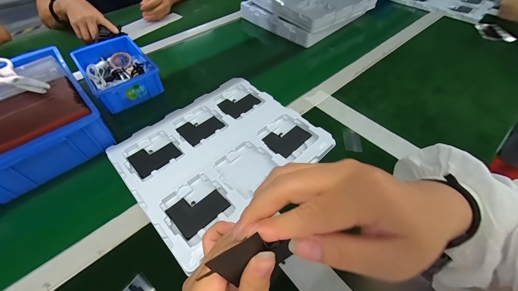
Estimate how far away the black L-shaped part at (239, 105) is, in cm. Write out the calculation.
Endpoints: (217, 105), (261, 101)
Physical span: about 9.5 cm
Span in pixels = sqrt((261 - 217)^2 + (105 - 101)^2) = 44 px
Focal length: about 230 px
Distance = focal length * physical span / span in pixels = 230 * 9.5 / 44 = 49.7 cm
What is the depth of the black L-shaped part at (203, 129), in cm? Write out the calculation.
Endpoints: (183, 138), (216, 117)
Physical span: about 7.7 cm
Span in pixels = sqrt((216 - 183)^2 + (138 - 117)^2) = 39 px
Distance = focal length * physical span / span in pixels = 230 * 7.7 / 39 = 45.4 cm
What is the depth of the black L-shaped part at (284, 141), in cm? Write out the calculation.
Endpoints: (272, 151), (300, 127)
Physical span: about 6.9 cm
Span in pixels = sqrt((300 - 272)^2 + (151 - 127)^2) = 37 px
Distance = focal length * physical span / span in pixels = 230 * 6.9 / 37 = 42.9 cm
